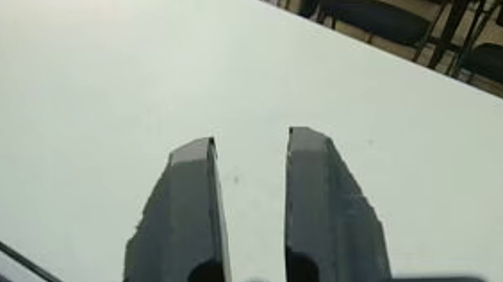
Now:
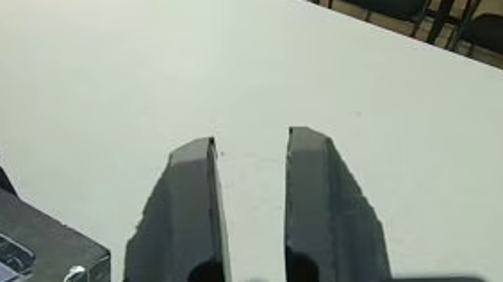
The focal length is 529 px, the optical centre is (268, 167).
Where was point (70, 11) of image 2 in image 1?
[75, 21]
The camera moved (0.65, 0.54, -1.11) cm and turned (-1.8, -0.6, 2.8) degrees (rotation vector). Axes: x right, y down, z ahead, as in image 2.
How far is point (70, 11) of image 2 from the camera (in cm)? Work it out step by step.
Same point in image 1: (75, 21)
Lens distortion: small
Corrected for the turn = (75, 21) rotated by (1.8, 0.6, -2.8) degrees = (72, 13)
Disparity in x = 72 - 70 = 2 px, too small to triangulate
Depth by eye ≈ 47.3 cm
